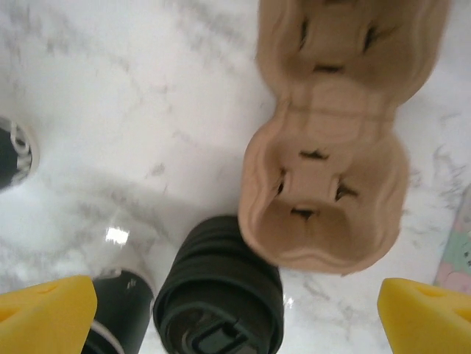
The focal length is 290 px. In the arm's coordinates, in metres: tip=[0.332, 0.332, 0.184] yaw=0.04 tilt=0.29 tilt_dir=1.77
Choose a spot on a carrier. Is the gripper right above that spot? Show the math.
Carrier: pixel (330, 184)
Spot straight below the gripper: (245, 212)
Gap right in the image ≈ 0.066 m
Gap up in the image ≈ 0.013 m
Image right, in the arm's axes = (cos(yaw), sin(yaw)) = (cos(0.04), sin(0.04)) = (0.999, 0.040)
Image up, in the arm's axes = (-sin(yaw), cos(yaw)) = (-0.040, 0.999)
Move = gap right × image right + gap up × image up = 0.066 × (0.999, 0.040) + 0.013 × (-0.040, 0.999) = (0.065, 0.016) m
New position = tip + move = (0.332, 0.332) + (0.065, 0.016) = (0.397, 0.348) m
Length of the move = √(0.065² + 0.016²) = 0.067 m
Lined up (within 0.02 m)? 0.067 ≥ 0.02, so no
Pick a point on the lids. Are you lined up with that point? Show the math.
Lids: pixel (221, 302)
Spot straight below the gripper: (245, 212)
Gap right in the image ≈ -0.013 m
Gap up in the image ≈ -0.048 m
Image right, in the arm's axes = (cos(yaw), sin(yaw)) = (cos(0.04), sin(0.04)) = (0.999, 0.040)
Image up, in the arm's axes = (-sin(yaw), cos(yaw)) = (-0.040, 0.999)
Move = gap right × image right + gap up × image up = -0.013 × (0.999, 0.040) + (-0.048) × (-0.040, 0.999) = (-0.011, -0.048) m
New position = tip + move = (0.332, 0.332) + (-0.011, -0.048) = (0.321, 0.284) m
Length of the move = √((-0.011)² + (-0.048)²) = 0.049 m
Lined up (within 0.02 m)? 0.049 ≥ 0.02, so no
